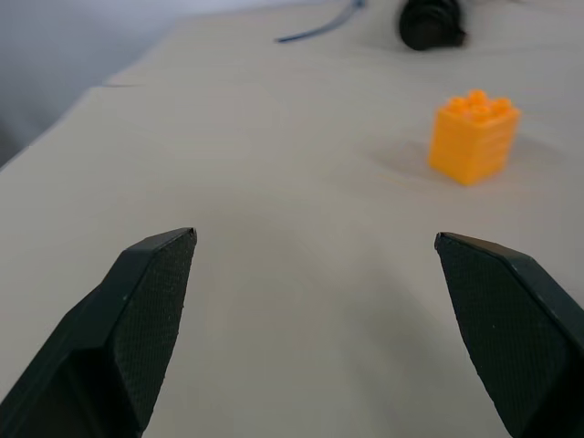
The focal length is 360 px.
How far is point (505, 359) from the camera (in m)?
0.069
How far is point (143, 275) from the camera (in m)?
0.068
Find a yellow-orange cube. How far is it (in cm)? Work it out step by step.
Location: (472, 136)
Opposite edges: (456, 181), (485, 93)
Span in pixels = sqrt((485 - 456)**2 + (181 - 93)**2) = 93 px
True span ~ 5.2 cm
Distance from the camera = focal length * true span / span in pixels = 360 * 5.2 / 93 = 20.1 cm
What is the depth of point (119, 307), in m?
0.061
